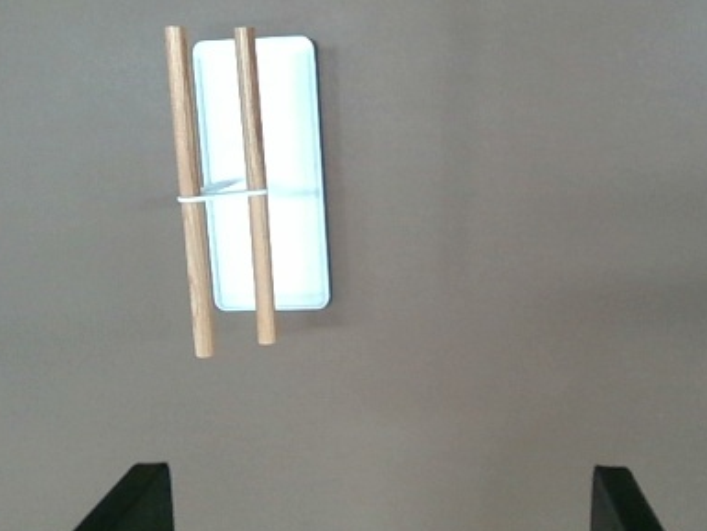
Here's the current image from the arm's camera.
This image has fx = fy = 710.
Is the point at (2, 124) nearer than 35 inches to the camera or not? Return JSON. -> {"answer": true}
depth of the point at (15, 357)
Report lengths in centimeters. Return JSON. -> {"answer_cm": 72.2}
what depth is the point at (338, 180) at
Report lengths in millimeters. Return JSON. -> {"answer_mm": 638}
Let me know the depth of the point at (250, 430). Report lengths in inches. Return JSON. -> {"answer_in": 27.6}
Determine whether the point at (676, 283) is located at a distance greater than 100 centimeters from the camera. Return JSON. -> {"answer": false}
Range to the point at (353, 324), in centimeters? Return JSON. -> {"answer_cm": 66.3}
